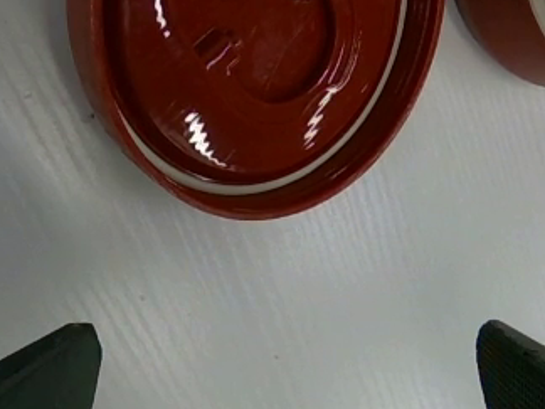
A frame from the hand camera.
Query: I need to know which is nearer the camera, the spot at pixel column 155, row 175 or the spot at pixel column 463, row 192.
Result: spot at pixel column 155, row 175
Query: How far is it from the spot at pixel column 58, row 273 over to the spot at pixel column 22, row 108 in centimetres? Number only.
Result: 4.9
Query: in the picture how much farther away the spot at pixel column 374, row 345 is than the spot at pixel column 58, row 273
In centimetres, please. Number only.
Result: 5.7
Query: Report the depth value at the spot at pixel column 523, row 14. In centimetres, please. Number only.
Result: 22.0
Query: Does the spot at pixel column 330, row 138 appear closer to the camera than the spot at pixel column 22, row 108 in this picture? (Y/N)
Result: N
